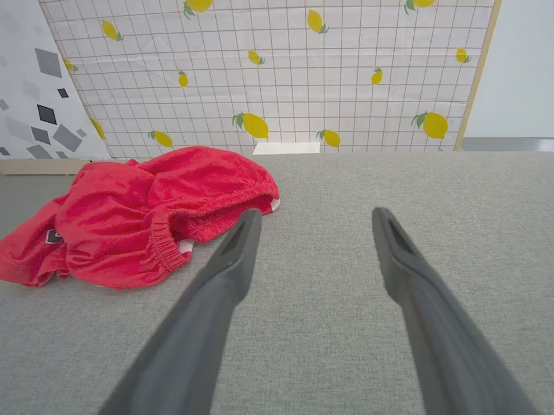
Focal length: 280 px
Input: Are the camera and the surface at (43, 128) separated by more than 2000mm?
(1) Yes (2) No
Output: (2)
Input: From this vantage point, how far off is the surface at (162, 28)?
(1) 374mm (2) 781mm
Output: (2)
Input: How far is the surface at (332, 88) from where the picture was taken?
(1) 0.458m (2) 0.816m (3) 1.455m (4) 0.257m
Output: (2)
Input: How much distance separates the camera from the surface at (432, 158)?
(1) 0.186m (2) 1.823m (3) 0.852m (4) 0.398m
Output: (4)
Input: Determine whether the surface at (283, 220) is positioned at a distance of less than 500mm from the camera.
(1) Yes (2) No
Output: (1)
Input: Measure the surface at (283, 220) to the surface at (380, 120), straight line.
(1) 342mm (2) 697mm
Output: (2)
